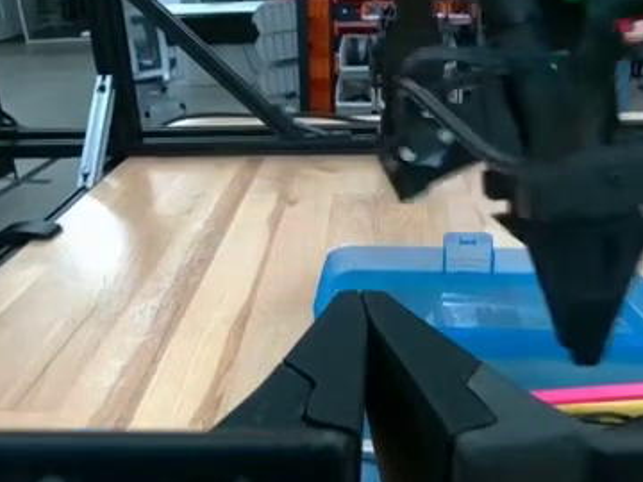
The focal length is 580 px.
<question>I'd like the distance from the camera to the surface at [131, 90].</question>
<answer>70.0 cm</answer>
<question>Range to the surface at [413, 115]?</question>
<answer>25.9 cm</answer>
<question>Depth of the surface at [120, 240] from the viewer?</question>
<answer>51.5 cm</answer>
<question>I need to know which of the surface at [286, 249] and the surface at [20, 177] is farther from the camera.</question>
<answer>the surface at [20, 177]</answer>
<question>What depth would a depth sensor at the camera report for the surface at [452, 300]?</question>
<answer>41.4 cm</answer>
